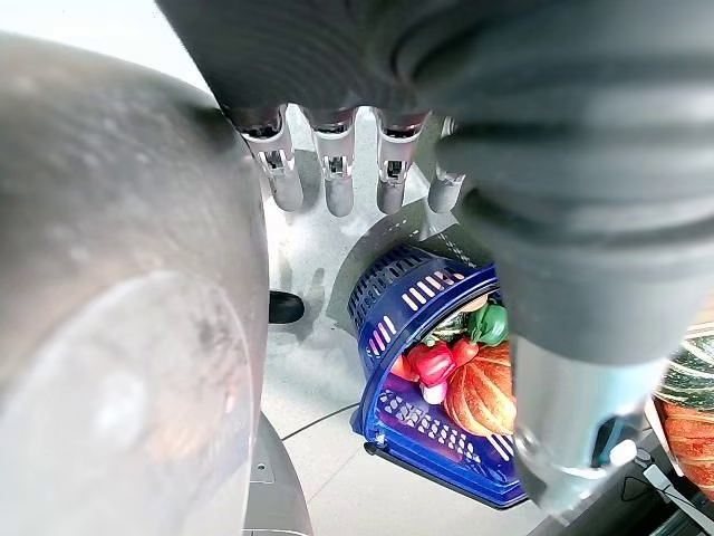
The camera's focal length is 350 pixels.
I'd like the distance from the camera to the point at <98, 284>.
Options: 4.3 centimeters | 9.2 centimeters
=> 9.2 centimeters
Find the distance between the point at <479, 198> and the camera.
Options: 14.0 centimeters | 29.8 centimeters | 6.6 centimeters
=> 6.6 centimeters
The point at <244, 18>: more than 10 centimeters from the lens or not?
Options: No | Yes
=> No
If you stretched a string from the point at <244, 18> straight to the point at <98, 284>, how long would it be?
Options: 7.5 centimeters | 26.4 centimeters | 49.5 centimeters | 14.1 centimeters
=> 7.5 centimeters
